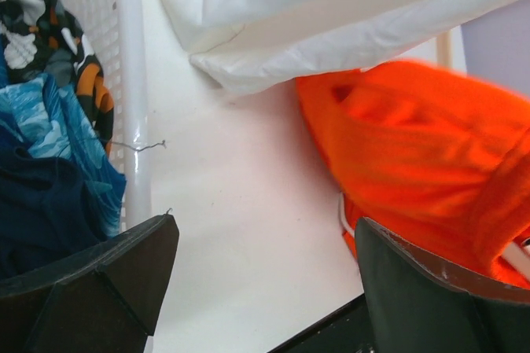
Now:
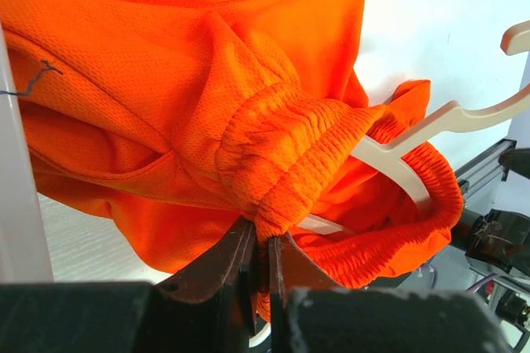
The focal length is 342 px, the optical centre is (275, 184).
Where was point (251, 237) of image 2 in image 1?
on the gripper
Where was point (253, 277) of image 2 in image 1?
on the gripper
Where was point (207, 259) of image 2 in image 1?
on the gripper
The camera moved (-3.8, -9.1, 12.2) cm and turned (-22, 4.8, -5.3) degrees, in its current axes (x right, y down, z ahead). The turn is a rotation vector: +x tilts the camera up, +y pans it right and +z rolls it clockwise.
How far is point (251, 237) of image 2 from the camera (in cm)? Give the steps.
In image 1: it moves with the camera, so can't triangulate
Depth by eye ≈ 11.3 cm
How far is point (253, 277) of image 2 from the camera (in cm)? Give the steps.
In image 1: it moves with the camera, so can't triangulate
Depth by eye ≈ 10.4 cm
